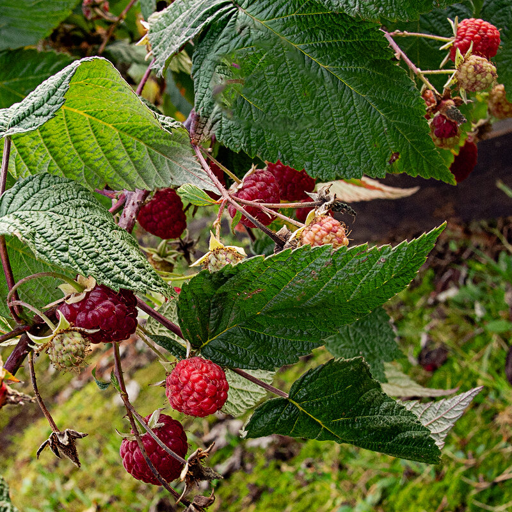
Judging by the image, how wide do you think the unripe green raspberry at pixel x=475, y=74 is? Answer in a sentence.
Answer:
It measures about 1.4 centimeters.
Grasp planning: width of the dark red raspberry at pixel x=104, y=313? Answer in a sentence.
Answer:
I'd put it at 1.7 centimeters.
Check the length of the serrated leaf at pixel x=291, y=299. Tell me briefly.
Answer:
Best guess, 8.0 centimeters.
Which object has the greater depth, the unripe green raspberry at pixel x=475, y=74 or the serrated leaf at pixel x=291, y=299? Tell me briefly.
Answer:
the unripe green raspberry
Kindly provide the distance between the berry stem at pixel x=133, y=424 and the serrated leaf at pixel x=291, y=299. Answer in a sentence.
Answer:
I'd say 6.6 centimeters.
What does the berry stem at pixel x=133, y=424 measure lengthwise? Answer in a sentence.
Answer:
It comes to about 5.6 centimeters.
